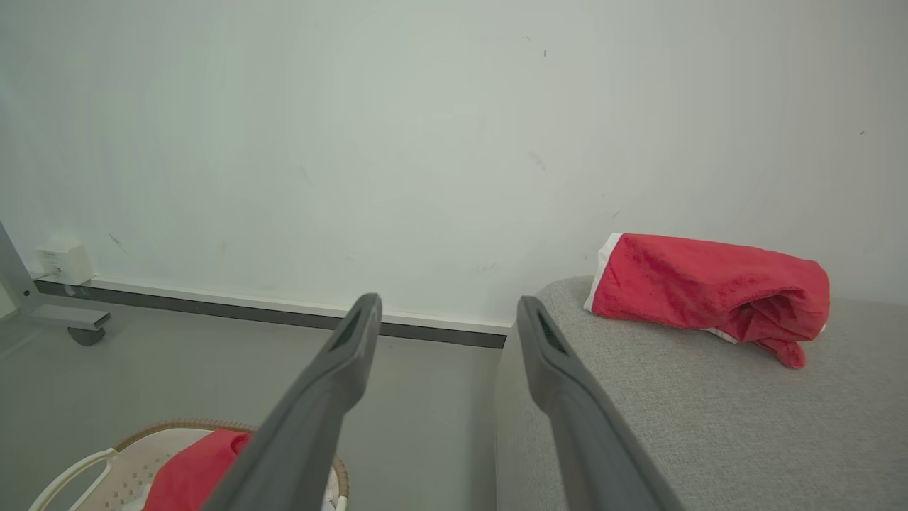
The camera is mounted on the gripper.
Query: Quick check: width of the red garment at (748, 292)?
Result: 8.2 centimeters
Query: I want to know how far the dark baseboard is from the camera.
Result: 81.8 centimeters
Query: Depth estimate for the red garment at (748, 292), please.
Result: 26.2 centimeters
